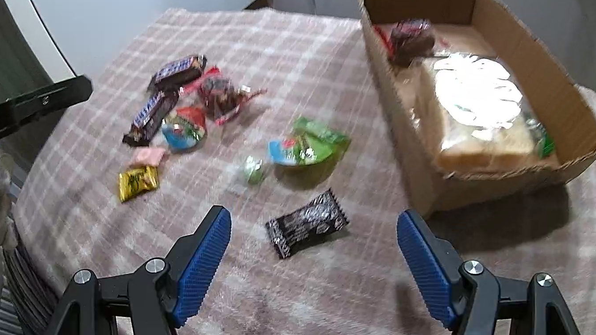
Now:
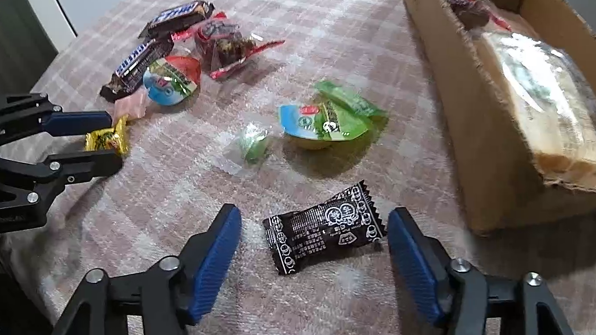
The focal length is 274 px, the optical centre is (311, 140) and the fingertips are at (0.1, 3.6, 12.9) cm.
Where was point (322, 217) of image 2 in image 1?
[304, 215]
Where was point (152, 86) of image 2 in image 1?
[169, 135]
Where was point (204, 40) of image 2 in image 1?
[206, 95]
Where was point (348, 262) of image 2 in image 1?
[326, 245]
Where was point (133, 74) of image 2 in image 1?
[150, 124]
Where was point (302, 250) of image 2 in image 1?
[293, 239]
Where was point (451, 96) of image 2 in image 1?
[393, 119]
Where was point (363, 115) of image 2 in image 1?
[329, 142]
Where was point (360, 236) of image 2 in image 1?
[331, 226]
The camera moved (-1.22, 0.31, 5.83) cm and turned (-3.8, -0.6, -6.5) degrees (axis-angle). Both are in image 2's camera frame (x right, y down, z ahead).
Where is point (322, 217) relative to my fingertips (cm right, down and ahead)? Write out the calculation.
Same point in image 1: (304, 215)
Lens distortion: small
Without the rotation = (304, 215) rotated by (3.8, 0.6, 6.5) degrees = (300, 195)
Disparity in x = 300 - 322 = -22 px
Pixels from centre = 300 - 311 = -11 px
Depth = (focal length * move right - pixels from centre * move ahead) / disparity = (274 * (-1.22) - (-11) * 5.83) / (-22) = (-334.28 - (-64.13)) / (-22) = -270.15 / (-22) = 12.3 cm
Right of the camera = (x - centre x) * depth / focal length = (322 - 311) * 12.3 / 274 = 0.5 cm
Down from the camera = (y - centre y) * depth / focal length = (217 - 140) * 12.3 / 274 = 3.5 cm
From the fingertips = (right, down, depth) - fingertips = (0.5, 3.5, 12.3) - (0.1, 3.6, 12.9) = (0.4, -0.1, -0.6) cm
Would the fingertips close on that exact spot? yes
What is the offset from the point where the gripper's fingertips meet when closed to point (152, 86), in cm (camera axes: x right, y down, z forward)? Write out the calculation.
Same point in image 1: (169, 135)
Lens distortion: too large to triangulate
Depth: about 16.3 cm
Right of the camera: about -11.0 cm
Down from the camera: about -3.7 cm
From the fingertips = (right, down, depth) - fingertips = (-11.0, -3.7, 16.3) - (0.1, 3.6, 12.9) = (-11.1, -7.3, 3.4) cm
Would the fingertips close on that exact spot? no
